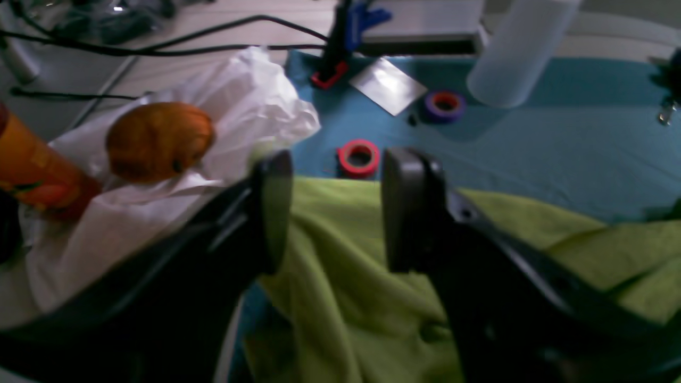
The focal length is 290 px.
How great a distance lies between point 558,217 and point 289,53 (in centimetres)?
39.7

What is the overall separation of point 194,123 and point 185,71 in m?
0.198

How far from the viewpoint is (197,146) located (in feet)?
1.008

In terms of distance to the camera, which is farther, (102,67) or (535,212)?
(102,67)

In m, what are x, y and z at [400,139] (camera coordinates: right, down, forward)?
(0.070, -0.071, 0.371)

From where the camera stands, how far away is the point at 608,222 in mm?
301

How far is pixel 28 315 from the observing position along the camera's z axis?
0.911 feet

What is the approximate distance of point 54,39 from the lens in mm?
464

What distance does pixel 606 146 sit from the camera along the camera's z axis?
0.345 metres

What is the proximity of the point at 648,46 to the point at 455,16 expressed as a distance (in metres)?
0.290

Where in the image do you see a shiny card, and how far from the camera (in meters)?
(388, 85), 0.418 meters

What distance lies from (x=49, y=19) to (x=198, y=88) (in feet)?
1.223

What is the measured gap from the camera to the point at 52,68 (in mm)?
453

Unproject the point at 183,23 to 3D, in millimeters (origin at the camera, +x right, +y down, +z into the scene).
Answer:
(-290, -305, 510)

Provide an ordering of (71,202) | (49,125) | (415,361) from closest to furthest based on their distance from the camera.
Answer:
(415,361)
(71,202)
(49,125)

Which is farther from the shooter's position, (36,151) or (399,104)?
(399,104)

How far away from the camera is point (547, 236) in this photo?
26.7cm

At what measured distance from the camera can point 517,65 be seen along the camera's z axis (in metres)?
0.346
